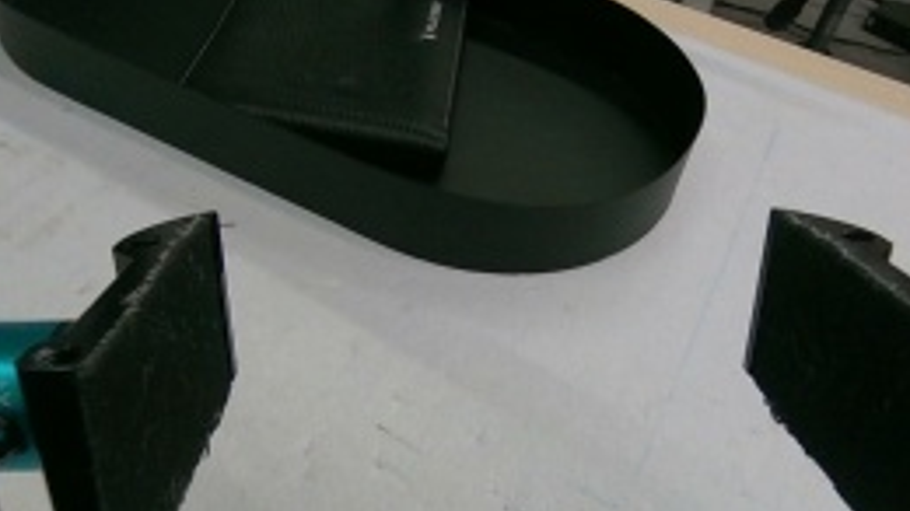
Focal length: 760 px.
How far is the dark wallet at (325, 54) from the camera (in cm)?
29.2
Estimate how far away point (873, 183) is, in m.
0.294
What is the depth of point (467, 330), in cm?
22.4
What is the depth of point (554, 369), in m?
0.218
